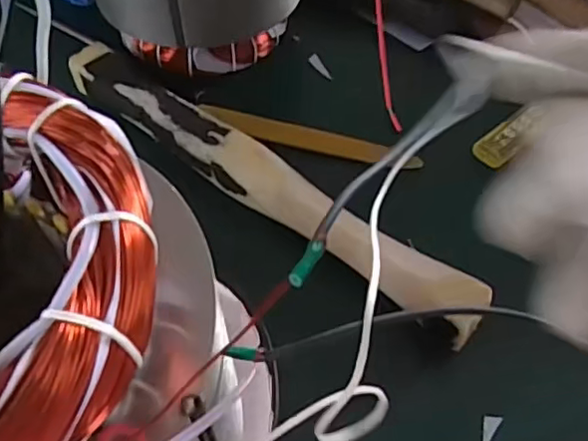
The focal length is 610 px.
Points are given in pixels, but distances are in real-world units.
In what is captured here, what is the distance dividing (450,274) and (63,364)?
0.23 m

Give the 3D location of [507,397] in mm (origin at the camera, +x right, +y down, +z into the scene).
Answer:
(109, 90, 313)

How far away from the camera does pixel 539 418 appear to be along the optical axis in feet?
1.00

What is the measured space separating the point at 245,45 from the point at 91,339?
0.36 meters

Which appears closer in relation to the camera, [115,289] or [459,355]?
[115,289]

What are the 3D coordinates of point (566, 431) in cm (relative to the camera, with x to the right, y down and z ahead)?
(13.3, 10.3, 30.0)

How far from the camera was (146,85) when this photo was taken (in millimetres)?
417

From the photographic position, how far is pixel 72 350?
13.1 cm

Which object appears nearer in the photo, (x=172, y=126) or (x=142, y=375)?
(x=142, y=375)

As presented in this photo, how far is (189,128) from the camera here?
392 millimetres

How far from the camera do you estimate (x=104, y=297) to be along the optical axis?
138 mm

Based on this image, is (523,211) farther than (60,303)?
Yes

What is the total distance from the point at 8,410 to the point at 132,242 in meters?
0.04

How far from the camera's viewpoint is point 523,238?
17.4 cm

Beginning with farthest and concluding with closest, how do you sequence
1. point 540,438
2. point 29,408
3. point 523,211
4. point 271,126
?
1. point 271,126
2. point 540,438
3. point 523,211
4. point 29,408

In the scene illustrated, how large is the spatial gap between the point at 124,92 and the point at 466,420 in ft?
0.97

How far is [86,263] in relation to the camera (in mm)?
141

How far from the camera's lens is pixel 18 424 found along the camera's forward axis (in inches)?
4.87

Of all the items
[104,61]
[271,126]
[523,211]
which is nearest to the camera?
[523,211]

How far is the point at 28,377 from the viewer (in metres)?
0.13

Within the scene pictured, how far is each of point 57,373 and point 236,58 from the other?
1.200ft

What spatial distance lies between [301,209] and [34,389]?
0.25m

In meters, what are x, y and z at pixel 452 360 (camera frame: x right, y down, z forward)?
(0.085, 0.074, 0.327)
